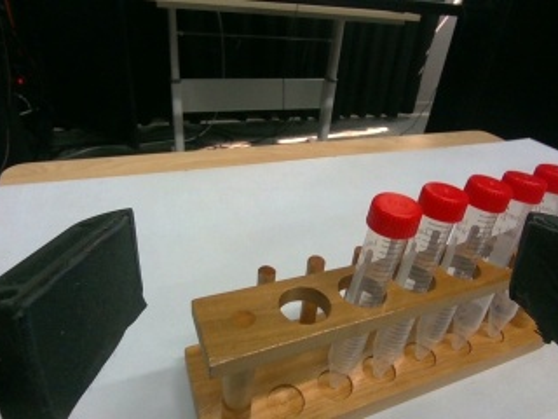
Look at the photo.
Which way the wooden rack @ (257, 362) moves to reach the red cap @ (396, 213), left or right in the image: right.
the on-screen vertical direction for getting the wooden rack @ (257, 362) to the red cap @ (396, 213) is up
